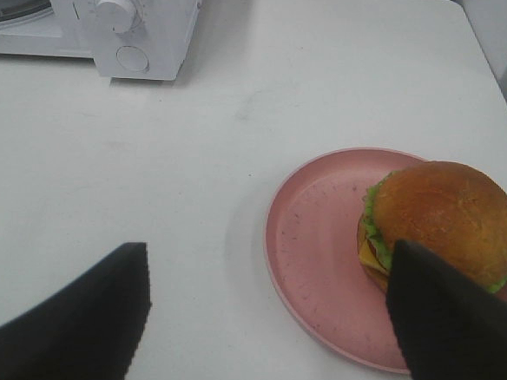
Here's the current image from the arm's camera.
closer object to fingertips the pink plate located at (316, 239) vs the burger located at (441, 221) ... The burger.
